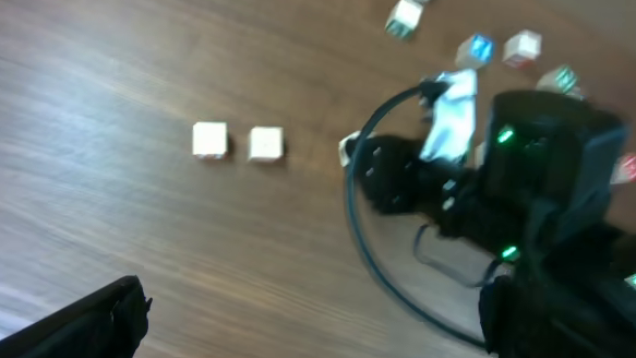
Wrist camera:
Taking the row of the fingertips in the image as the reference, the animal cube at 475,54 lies above it.
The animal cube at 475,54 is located 18 in from the end effector's fingertips.
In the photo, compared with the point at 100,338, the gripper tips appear higher.
